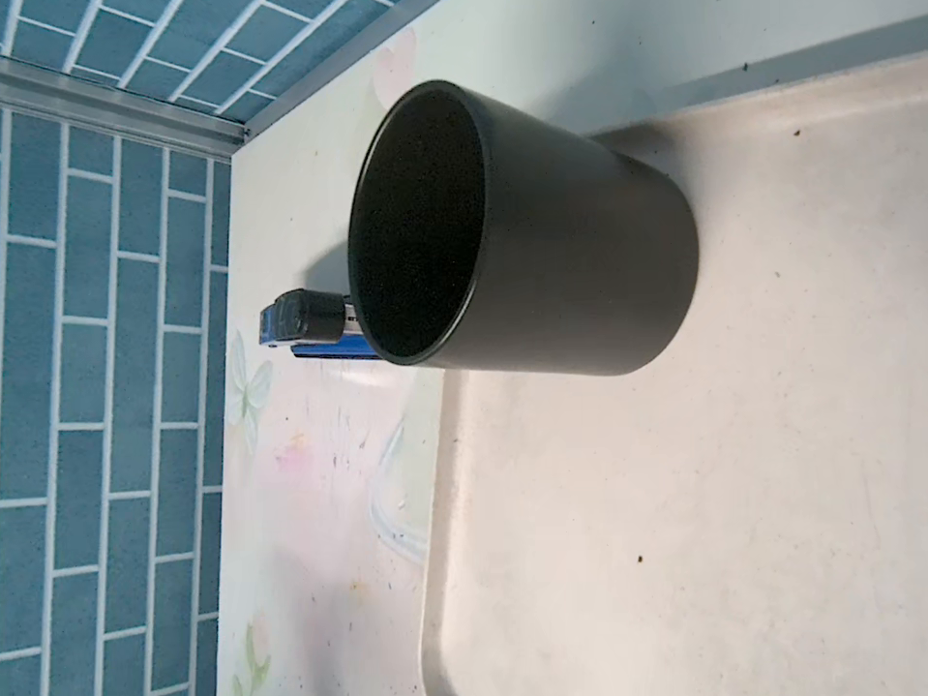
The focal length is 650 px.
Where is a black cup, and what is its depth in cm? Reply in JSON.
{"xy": [519, 238], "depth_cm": 18.1}
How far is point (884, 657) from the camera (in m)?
0.189
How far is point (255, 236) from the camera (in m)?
0.588
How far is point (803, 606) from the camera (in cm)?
20.7
